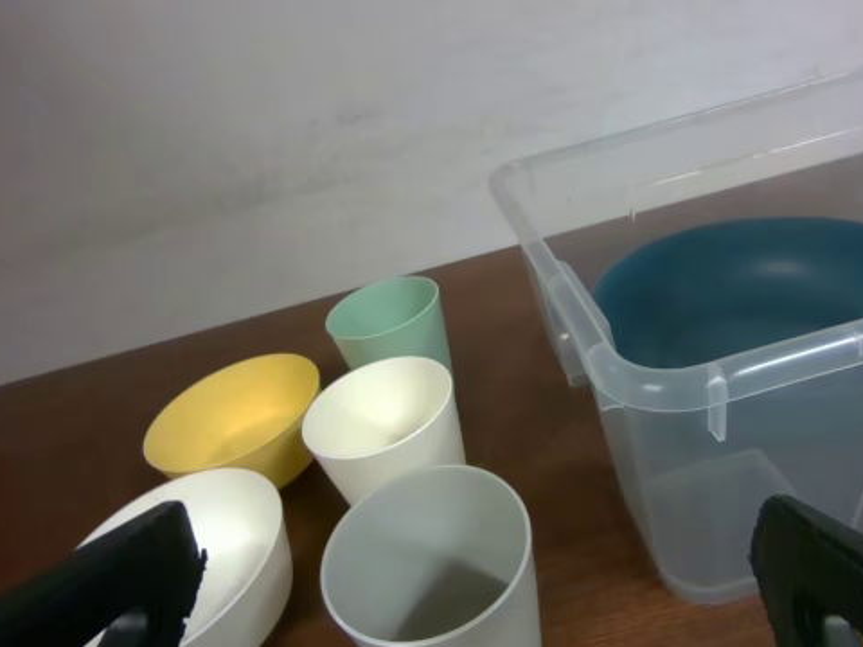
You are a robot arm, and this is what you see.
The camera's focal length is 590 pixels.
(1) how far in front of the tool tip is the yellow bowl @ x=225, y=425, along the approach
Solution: About 28.2 centimetres
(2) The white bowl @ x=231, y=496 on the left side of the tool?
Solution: Yes
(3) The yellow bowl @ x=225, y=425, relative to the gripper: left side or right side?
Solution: Left
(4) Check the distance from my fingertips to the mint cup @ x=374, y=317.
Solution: About 31.5 centimetres
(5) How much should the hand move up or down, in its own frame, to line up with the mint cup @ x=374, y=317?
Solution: 9.9 centimetres down
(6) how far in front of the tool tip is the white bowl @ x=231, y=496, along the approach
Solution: About 18.0 centimetres
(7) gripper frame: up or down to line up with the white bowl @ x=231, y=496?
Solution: Down
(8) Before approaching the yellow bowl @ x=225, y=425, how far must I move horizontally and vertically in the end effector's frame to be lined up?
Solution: 19.0 centimetres to the left / 18.3 centimetres down
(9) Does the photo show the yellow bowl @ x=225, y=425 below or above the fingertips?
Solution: Above
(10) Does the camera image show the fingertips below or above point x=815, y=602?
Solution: Above
